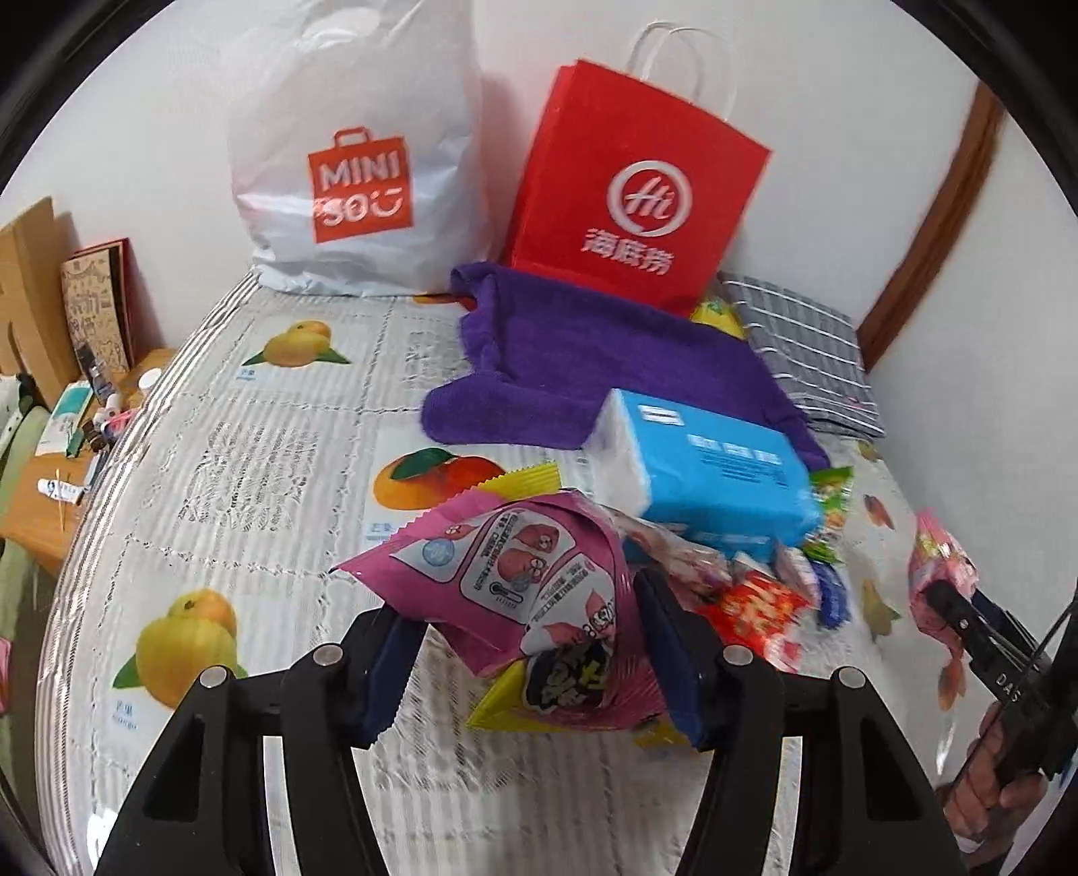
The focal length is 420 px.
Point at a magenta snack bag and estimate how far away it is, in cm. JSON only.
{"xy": [533, 576], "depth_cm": 9.1}
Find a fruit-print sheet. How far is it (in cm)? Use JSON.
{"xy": [278, 451], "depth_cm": 21.3}
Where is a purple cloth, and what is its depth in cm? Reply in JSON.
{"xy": [548, 348], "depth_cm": 36.4}
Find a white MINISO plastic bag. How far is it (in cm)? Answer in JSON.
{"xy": [350, 138], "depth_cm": 22.6}
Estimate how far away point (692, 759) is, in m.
0.155
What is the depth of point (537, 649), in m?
0.084
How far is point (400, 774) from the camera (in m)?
0.127
